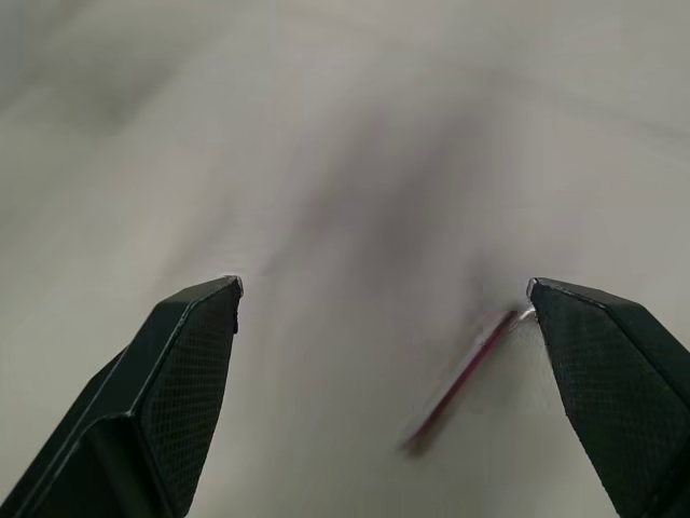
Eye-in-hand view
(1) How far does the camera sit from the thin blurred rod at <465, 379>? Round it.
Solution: 0.14 m
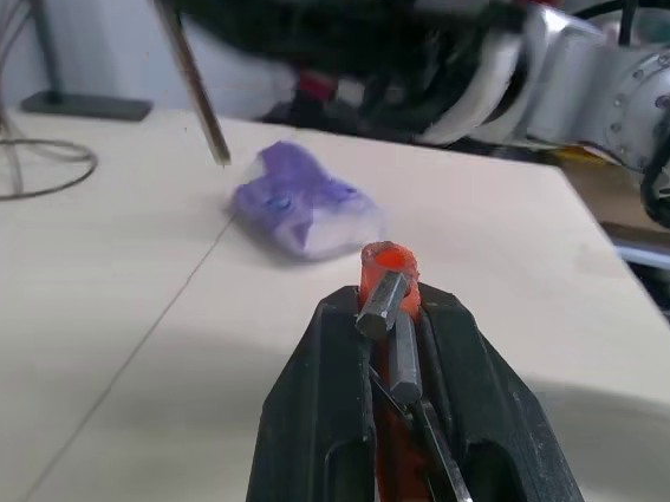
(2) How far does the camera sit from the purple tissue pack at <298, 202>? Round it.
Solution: 0.39 m
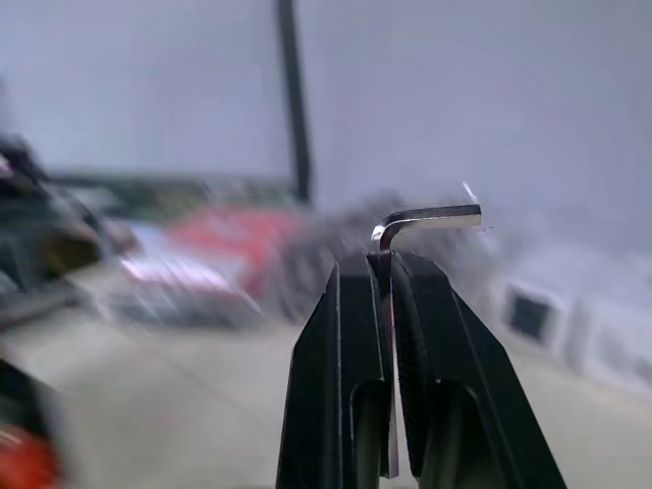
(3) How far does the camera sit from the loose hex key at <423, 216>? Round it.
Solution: 0.10 m
